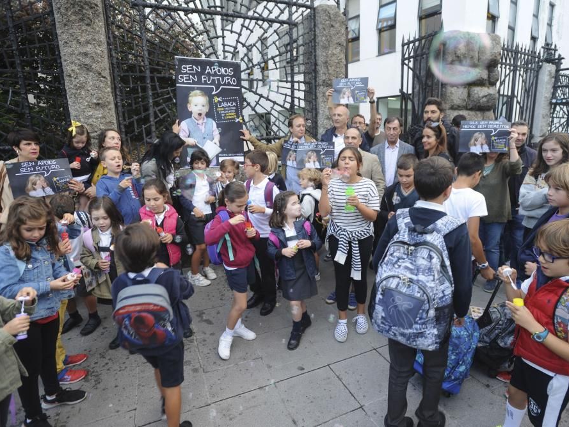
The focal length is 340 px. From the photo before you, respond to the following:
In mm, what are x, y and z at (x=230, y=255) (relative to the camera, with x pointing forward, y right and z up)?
(3183, -497, -383)

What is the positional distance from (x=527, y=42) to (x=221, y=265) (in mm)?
13785

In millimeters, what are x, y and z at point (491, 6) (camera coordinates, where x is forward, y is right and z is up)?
(10115, 6235, 6229)

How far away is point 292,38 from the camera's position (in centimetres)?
561

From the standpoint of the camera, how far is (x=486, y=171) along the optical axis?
3.96m

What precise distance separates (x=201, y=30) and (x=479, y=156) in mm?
4213

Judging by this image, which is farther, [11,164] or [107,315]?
[107,315]

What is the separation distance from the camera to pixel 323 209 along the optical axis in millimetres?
3302

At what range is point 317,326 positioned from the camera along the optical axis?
3.61 meters

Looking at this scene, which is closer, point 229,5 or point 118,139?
point 118,139

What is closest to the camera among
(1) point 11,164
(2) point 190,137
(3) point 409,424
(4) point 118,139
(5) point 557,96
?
(3) point 409,424

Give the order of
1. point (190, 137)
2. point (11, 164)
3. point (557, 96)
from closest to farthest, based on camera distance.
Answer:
1. point (11, 164)
2. point (190, 137)
3. point (557, 96)

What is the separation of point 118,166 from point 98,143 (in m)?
1.09

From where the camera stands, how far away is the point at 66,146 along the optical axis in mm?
4163

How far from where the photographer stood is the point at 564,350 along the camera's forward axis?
1.61 meters

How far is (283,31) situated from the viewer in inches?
251

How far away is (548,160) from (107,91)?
5.33 m

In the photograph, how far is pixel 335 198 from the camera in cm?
336

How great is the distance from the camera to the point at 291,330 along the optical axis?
3.56 meters

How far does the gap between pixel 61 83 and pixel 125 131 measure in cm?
102

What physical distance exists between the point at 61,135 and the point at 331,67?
4.27 m

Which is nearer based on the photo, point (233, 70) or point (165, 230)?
point (165, 230)

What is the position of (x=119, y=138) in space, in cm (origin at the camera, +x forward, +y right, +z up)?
(401, -188, 85)
